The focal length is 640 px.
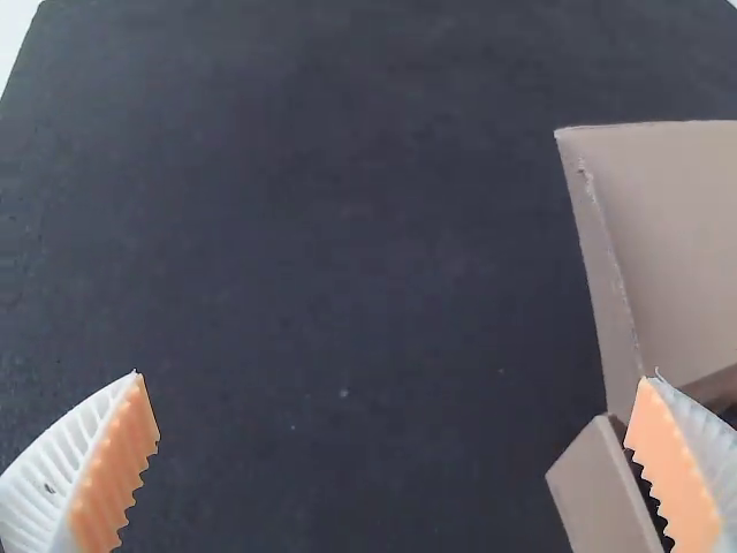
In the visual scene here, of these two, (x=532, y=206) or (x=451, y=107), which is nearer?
(x=532, y=206)

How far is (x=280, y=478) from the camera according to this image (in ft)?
1.065

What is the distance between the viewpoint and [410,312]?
1.292ft

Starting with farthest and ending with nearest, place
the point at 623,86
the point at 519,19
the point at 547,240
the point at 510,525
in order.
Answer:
the point at 519,19
the point at 623,86
the point at 547,240
the point at 510,525

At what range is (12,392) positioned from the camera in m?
0.332

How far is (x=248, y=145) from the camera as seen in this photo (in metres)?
0.472

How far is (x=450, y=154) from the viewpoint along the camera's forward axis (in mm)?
483

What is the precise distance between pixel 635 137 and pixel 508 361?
0.162m

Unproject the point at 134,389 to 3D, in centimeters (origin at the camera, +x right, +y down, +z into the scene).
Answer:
(-5.3, 2.1, 11.8)

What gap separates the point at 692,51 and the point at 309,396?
0.622 meters

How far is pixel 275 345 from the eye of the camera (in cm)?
37.2

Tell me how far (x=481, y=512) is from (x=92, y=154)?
39.9 cm

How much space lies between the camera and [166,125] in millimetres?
482

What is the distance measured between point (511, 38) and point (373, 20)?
14.3 centimetres

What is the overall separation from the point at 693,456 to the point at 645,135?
21.9cm

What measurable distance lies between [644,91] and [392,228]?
0.332 meters

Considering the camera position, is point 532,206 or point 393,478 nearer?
point 393,478

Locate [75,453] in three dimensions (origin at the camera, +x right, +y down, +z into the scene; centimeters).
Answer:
(-5.7, 2.9, 9.6)

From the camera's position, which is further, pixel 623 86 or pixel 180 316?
pixel 623 86

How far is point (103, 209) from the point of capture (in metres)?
0.424

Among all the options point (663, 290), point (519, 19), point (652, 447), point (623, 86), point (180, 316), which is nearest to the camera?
point (652, 447)

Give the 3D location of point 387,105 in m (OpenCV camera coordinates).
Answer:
(-0.008, -0.152, 0.514)

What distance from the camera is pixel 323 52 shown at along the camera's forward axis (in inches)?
21.90
